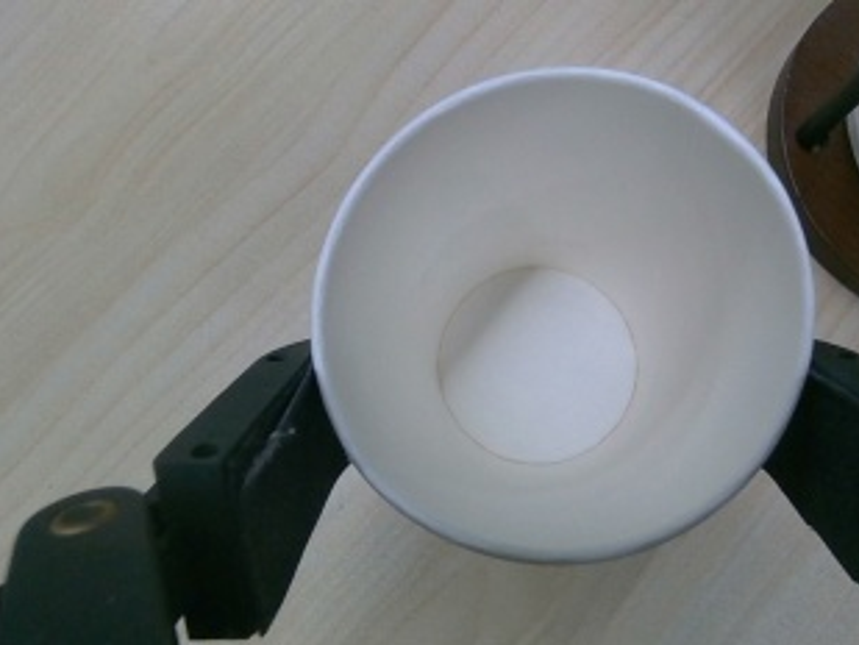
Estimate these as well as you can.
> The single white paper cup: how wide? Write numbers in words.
six centimetres
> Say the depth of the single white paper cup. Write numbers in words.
fourteen centimetres
